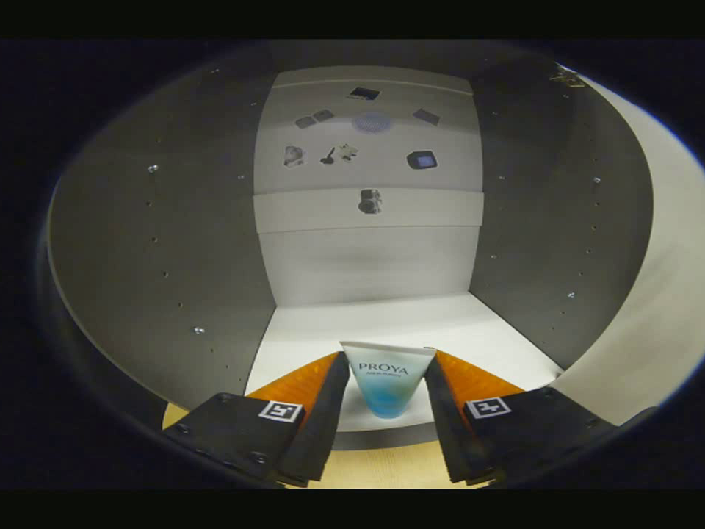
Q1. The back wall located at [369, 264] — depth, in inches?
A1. 17

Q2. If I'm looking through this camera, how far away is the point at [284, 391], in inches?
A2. 4

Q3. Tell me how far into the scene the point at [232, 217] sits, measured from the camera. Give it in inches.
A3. 11

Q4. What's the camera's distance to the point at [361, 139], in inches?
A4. 14

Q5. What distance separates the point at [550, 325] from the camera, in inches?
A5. 8

